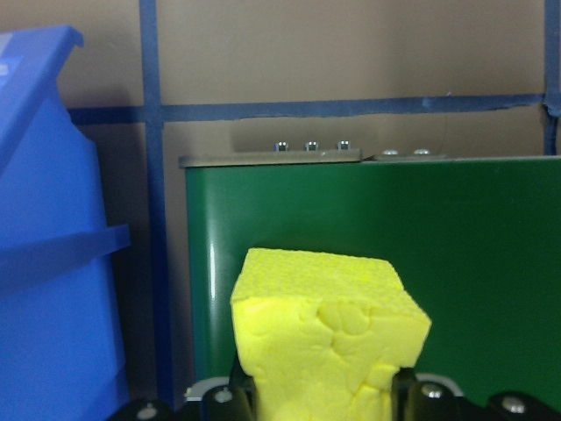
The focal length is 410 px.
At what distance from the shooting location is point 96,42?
243mm

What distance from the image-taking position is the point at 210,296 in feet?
0.601

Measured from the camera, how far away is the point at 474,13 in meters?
0.242

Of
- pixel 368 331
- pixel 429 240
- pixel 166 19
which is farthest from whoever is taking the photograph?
pixel 166 19

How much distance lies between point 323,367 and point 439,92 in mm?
185

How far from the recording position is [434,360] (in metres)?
0.186

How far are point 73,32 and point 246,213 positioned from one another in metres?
0.126

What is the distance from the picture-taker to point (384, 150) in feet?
0.812

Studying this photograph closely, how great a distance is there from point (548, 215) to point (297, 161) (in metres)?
0.115

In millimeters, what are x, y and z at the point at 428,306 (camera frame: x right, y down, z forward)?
(65, 43, 184)

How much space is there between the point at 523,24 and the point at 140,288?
283 mm

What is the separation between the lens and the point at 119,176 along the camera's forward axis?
24.8 cm

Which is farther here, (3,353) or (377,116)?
(377,116)

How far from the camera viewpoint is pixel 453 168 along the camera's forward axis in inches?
7.06

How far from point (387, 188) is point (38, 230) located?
147mm

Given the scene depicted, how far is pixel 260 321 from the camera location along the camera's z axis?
0.426 feet

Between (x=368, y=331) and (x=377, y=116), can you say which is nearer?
(x=368, y=331)

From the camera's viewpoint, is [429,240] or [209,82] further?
[209,82]

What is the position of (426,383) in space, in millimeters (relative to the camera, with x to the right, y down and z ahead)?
(41, 50, 116)

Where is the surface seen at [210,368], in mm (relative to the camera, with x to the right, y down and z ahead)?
(-33, 72, 185)

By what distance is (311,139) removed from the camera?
247mm

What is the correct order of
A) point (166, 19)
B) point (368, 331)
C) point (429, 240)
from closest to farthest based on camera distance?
point (368, 331) < point (429, 240) < point (166, 19)

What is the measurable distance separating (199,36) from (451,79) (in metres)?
0.154
